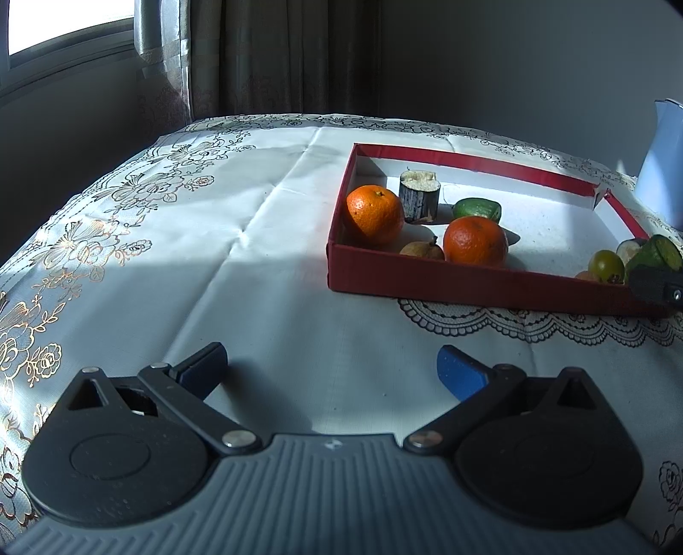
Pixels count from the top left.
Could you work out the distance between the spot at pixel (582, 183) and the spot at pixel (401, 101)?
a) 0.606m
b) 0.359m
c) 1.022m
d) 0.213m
c
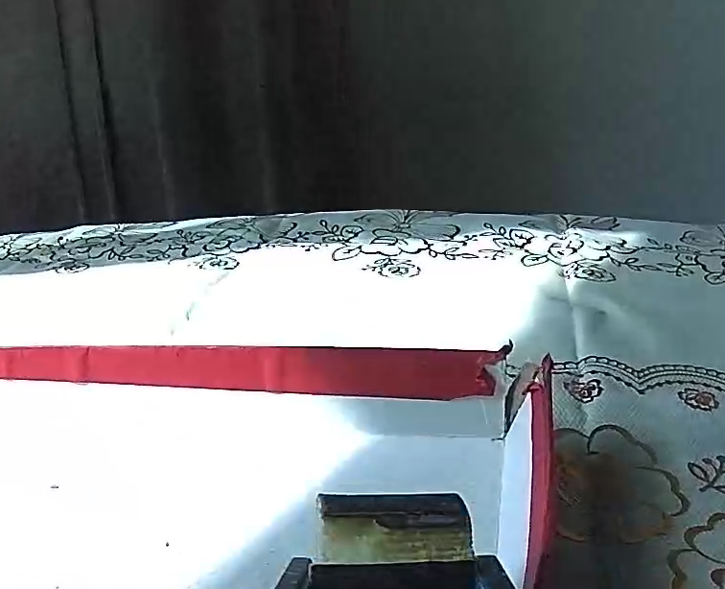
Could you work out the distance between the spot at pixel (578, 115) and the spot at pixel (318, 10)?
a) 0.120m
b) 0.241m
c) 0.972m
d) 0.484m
d
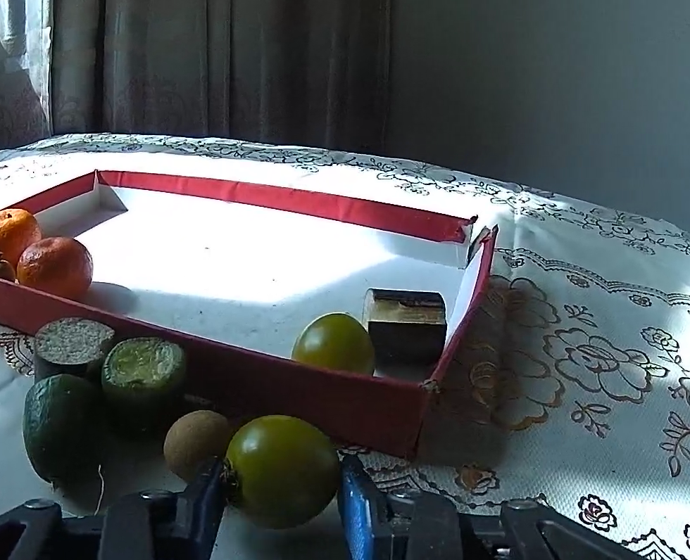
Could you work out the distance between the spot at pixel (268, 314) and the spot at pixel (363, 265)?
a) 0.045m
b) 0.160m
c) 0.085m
c
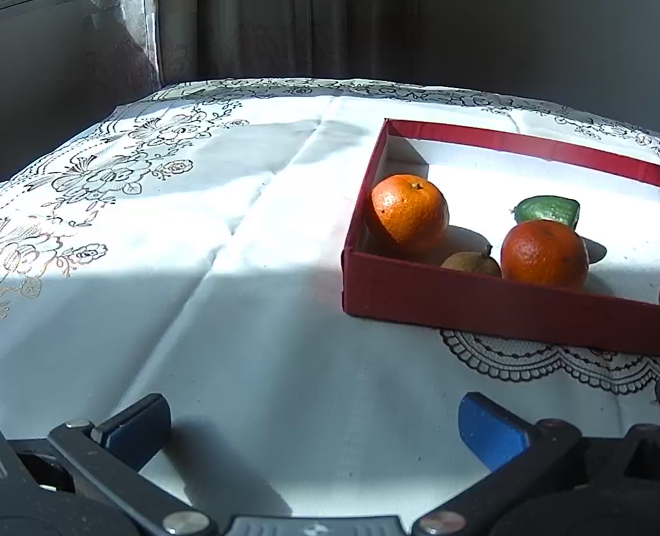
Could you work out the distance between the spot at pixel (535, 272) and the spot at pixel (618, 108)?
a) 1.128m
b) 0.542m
a
